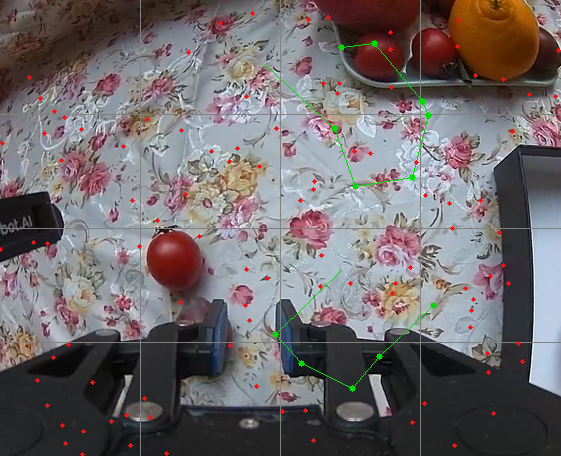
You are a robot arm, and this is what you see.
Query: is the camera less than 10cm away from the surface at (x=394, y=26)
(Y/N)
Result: N
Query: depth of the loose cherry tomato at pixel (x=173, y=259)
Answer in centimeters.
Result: 20.0cm
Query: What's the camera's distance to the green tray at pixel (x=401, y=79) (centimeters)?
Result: 22.6cm
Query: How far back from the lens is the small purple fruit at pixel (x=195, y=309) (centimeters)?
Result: 19.6cm
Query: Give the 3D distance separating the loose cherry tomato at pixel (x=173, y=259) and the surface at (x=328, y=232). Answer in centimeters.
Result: 9.3cm
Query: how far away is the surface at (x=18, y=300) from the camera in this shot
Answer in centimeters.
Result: 23.8cm
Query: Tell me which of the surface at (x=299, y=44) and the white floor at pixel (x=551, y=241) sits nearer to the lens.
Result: the white floor at pixel (x=551, y=241)
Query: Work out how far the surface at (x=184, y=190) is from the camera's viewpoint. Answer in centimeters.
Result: 23.3cm
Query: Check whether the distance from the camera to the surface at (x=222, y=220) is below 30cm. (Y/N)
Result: Y
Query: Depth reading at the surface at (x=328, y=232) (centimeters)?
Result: 21.6cm
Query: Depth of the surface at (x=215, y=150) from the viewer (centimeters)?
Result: 23.8cm
